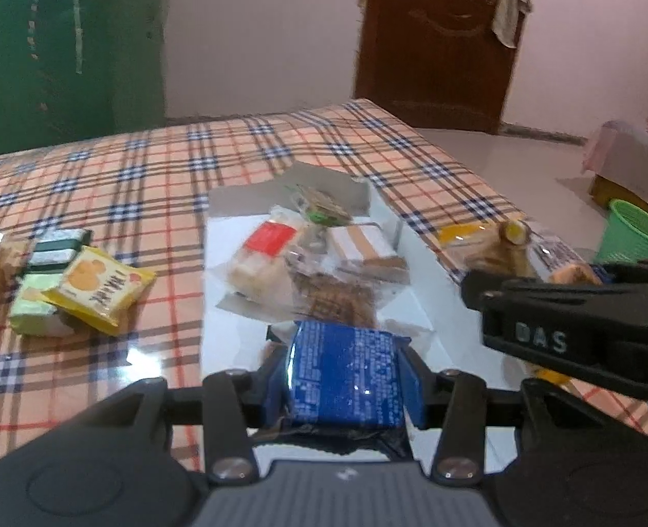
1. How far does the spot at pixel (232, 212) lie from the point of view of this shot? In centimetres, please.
38 centimeters
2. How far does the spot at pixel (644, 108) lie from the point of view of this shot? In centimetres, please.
218 centimeters
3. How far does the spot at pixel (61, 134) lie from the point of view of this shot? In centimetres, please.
65 centimeters
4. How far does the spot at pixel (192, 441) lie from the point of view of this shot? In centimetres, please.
19 centimeters
